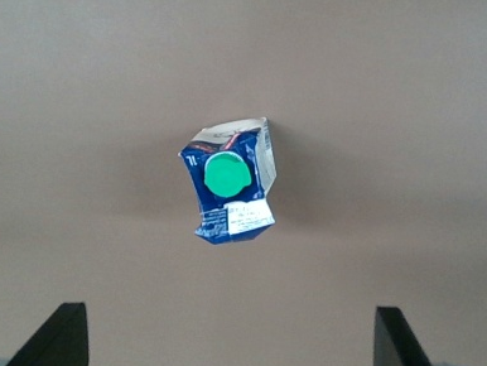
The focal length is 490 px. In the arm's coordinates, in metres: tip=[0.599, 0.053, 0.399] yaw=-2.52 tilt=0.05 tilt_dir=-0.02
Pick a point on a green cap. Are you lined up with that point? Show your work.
Green cap: at (227, 176)
Spot straight below the gripper: (261, 193)
Offset right in the picture ≈ -0.025 m
Offset up in the picture ≈ 0.015 m
Picture right, in the arm's axes = (cos(yaw), sin(yaw)) = (cos(-2.52), sin(-2.52)) = (-0.813, -0.582)
Picture up, in the arm's axes = (-sin(yaw), cos(yaw)) = (0.582, -0.813)
Move = offset right × picture right + offset up × picture up = -0.025 × (-0.813, -0.582) + 0.015 × (0.582, -0.813) = (0.029, 0.002) m
New position = tip + move = (0.599, 0.053) + (0.029, 0.002) = (0.628, 0.055) m
Distance to move = √(0.029² + 0.002²) = 0.029 m
Lined up (within 0.02 m)? 0.029 ≥ 0.02, so no
